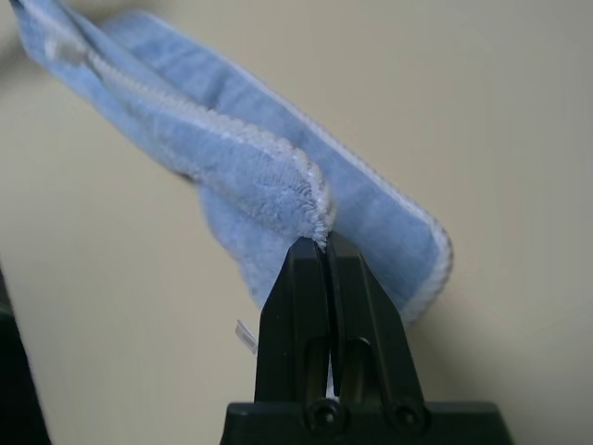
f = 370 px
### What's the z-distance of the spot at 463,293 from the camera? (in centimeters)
Close to 18.5 centimeters.

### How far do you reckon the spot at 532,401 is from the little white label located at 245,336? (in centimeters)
I'd say 14.0 centimeters.

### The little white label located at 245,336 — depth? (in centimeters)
Looks like 20.0 centimeters.

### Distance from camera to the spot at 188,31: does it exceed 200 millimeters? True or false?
true

